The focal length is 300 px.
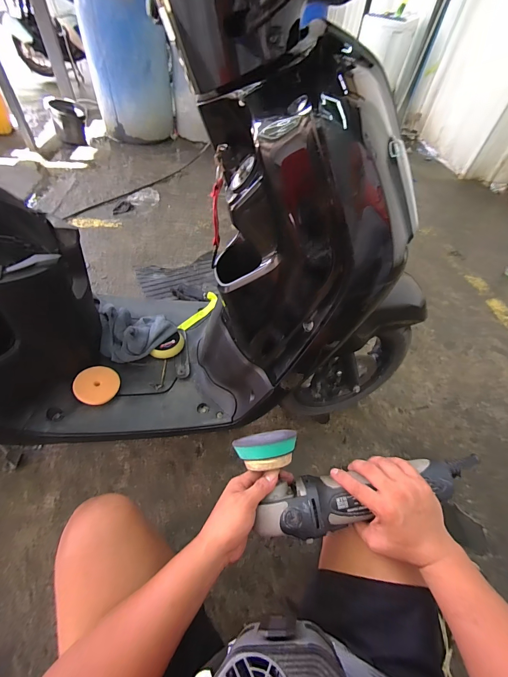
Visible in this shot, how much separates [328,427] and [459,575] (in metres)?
0.674

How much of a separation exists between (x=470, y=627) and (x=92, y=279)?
149.9 cm

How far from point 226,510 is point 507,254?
205.3 cm

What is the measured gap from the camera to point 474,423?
1079 millimetres

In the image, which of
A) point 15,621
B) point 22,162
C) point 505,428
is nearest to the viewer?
point 15,621

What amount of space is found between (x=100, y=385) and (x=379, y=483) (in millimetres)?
573

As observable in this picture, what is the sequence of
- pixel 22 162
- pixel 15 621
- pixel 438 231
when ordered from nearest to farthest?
1. pixel 15 621
2. pixel 438 231
3. pixel 22 162

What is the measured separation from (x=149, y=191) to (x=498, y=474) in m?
2.182

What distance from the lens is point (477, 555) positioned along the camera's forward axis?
2.745 feet

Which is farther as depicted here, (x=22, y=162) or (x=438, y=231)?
(x=22, y=162)

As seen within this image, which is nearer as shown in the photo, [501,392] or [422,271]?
[501,392]

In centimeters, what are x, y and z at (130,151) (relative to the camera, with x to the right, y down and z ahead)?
(-92.8, -140.1, 225.6)

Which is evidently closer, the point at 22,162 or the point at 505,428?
the point at 505,428

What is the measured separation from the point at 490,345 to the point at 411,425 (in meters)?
0.611

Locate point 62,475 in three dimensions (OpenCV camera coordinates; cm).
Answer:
(-53.2, 38.2, 83.5)

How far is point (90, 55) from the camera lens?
79.87 inches

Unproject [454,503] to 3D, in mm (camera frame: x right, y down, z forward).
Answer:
(615, 507, 924)

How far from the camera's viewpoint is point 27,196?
176.4cm

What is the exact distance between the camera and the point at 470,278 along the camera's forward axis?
159.0 centimetres

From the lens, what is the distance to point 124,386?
694 mm

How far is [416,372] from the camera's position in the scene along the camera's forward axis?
1194 millimetres

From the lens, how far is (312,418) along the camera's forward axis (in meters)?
1.024

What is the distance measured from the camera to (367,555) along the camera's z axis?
0.429 meters
